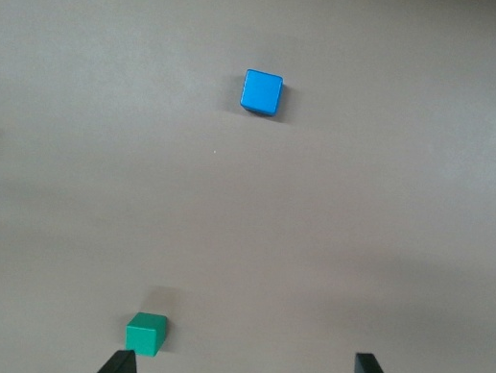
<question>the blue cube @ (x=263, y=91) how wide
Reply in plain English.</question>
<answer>I'd estimate 5.2 centimetres.</answer>
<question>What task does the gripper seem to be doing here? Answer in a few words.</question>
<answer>Picking up or moving small cubes</answer>
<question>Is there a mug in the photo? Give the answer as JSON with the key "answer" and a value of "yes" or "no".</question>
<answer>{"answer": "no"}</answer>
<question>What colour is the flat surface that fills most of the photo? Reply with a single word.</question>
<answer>Grey</answer>
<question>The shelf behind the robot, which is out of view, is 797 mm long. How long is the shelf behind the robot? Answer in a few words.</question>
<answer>797 mm long</answer>
